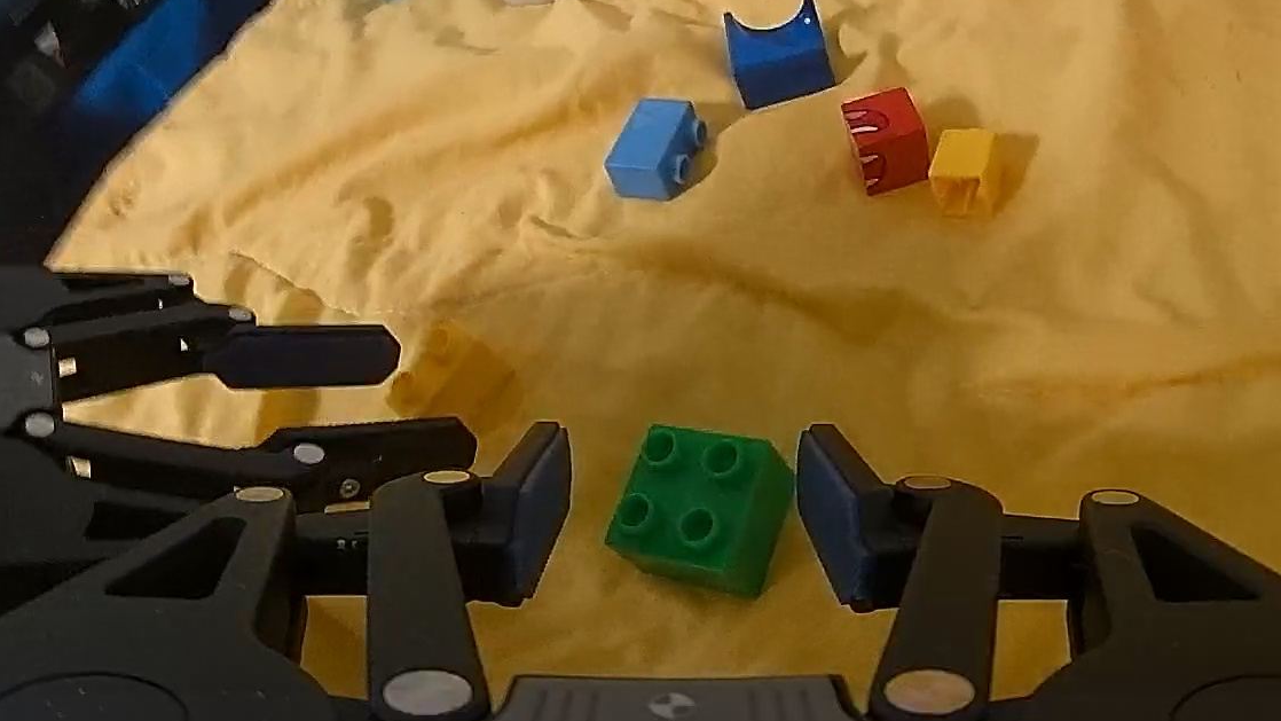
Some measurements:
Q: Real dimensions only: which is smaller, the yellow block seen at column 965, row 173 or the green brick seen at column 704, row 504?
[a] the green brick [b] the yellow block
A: b
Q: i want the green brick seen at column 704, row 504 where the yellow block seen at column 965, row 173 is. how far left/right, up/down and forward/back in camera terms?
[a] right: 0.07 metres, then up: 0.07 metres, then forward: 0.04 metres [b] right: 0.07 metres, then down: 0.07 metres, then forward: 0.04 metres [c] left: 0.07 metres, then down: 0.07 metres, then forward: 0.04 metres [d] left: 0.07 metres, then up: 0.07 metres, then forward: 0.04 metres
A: a
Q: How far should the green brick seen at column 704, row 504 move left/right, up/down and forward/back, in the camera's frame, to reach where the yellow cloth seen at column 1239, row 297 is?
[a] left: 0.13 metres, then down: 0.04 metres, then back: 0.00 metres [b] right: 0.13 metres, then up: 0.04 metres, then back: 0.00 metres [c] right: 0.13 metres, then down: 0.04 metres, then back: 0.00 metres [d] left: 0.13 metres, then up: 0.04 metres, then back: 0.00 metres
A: b
